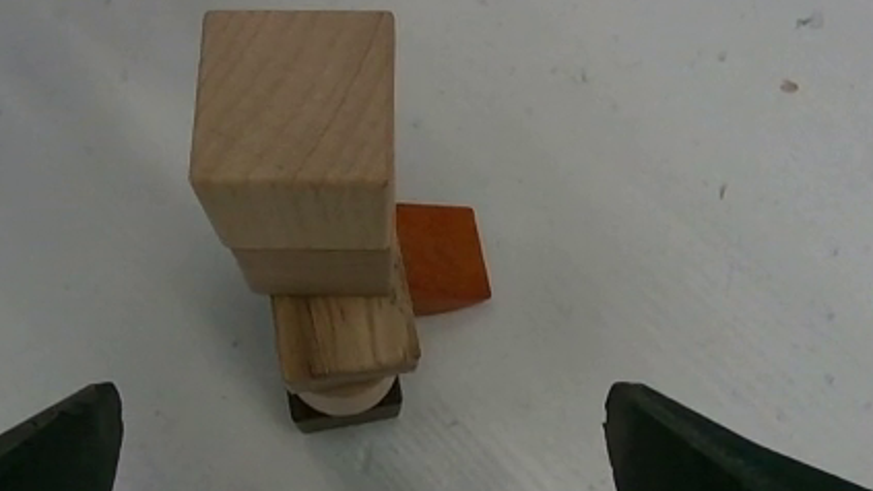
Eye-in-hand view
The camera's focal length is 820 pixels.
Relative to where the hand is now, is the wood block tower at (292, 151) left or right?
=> left
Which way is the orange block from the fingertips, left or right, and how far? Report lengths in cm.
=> 2.0 cm to the right
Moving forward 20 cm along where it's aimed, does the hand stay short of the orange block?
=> no
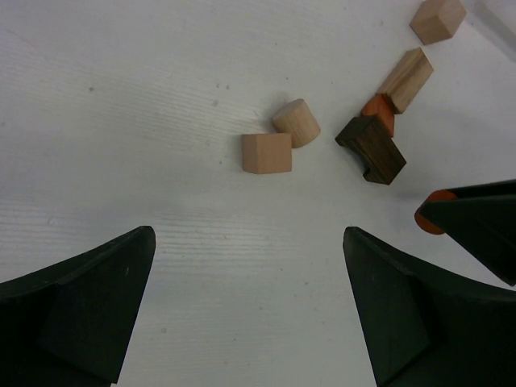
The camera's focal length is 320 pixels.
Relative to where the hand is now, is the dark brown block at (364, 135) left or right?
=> right
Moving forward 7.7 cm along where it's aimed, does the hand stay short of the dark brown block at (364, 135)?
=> yes
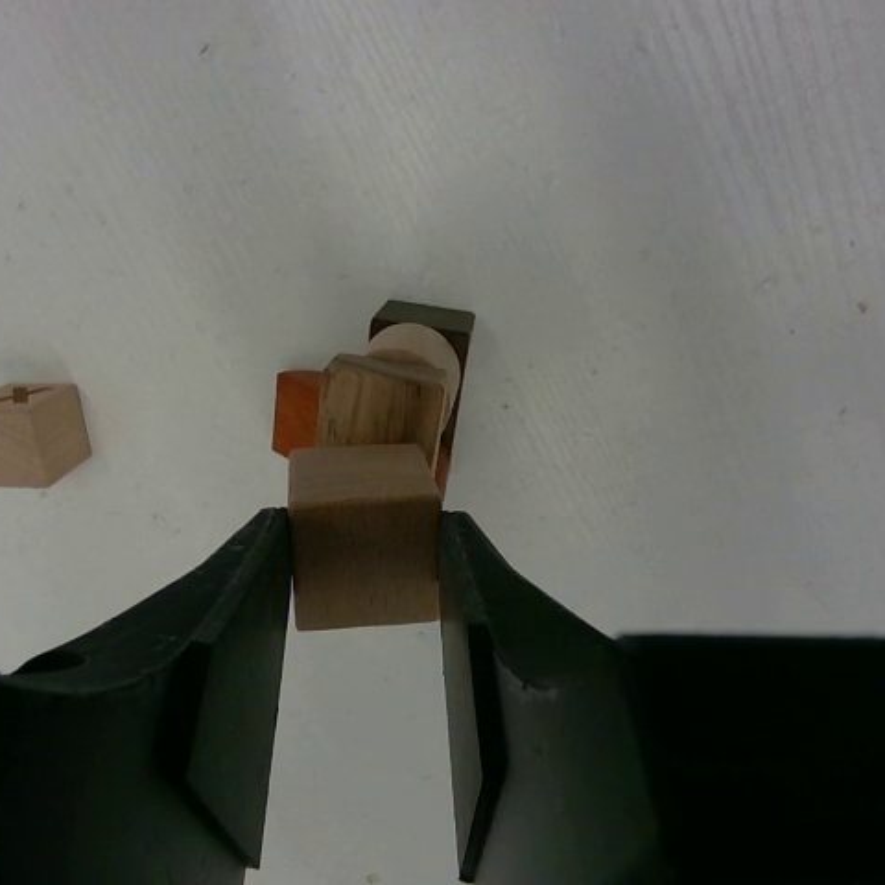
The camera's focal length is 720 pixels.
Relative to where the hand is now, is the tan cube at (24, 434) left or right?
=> left
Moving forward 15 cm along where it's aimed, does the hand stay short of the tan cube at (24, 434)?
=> no
